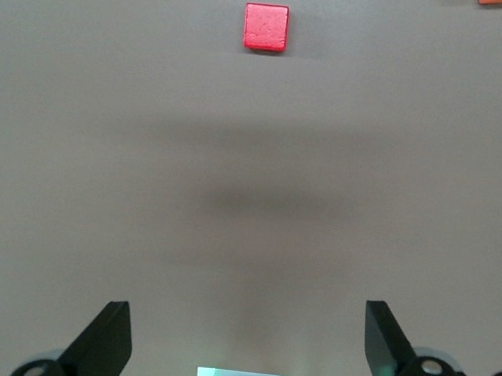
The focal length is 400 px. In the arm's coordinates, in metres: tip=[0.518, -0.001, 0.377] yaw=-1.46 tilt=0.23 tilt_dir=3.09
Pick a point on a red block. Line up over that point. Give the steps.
Red block: pixel (266, 21)
Where the gripper would land: (276, 117)
Gap right in the image ~ -0.007 m
Gap up in the image ~ 0.120 m
Image right, in the arm's axes = (cos(yaw), sin(yaw)) = (cos(-1.46), sin(-1.46)) = (0.111, -0.994)
Image up, in the arm's axes = (-sin(yaw), cos(yaw)) = (0.994, 0.111)
Move = gap right * image right + gap up * image up = -0.007 * (0.111, -0.994) + 0.120 * (0.994, 0.111) = (0.119, 0.020) m
Goal = tip + move = (0.518, -0.001) + (0.119, 0.020) = (0.637, 0.019) m
Distance to move = sqrt(0.119**2 + 0.020**2) = 0.121 m
Lined up to begin with (within 0.02 m)? 0.121 >= 0.02, so no
